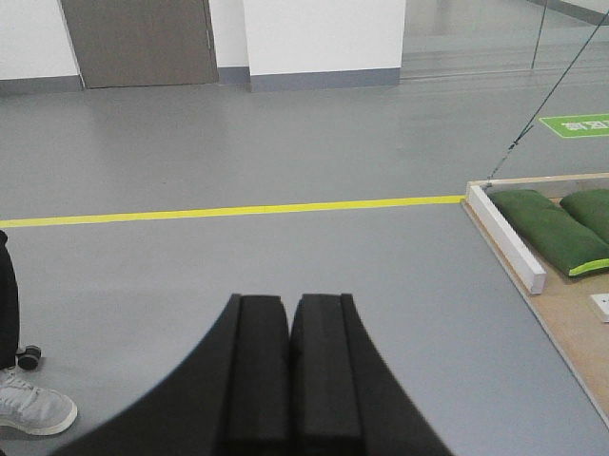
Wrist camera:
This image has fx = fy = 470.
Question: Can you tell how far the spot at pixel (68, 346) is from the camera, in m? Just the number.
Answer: 1.30

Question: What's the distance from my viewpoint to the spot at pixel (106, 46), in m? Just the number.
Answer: 3.14

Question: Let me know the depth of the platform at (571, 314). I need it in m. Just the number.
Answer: 1.27

